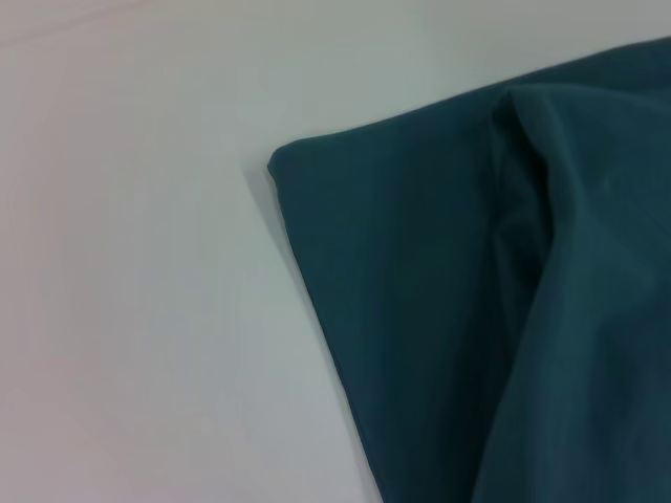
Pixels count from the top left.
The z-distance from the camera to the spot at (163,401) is 0.247 metres.
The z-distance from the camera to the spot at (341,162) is 0.285 metres.
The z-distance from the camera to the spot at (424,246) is 0.266 metres.
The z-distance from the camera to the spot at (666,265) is 0.253 metres.
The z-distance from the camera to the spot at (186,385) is 0.249 metres.
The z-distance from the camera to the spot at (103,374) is 0.252 metres.
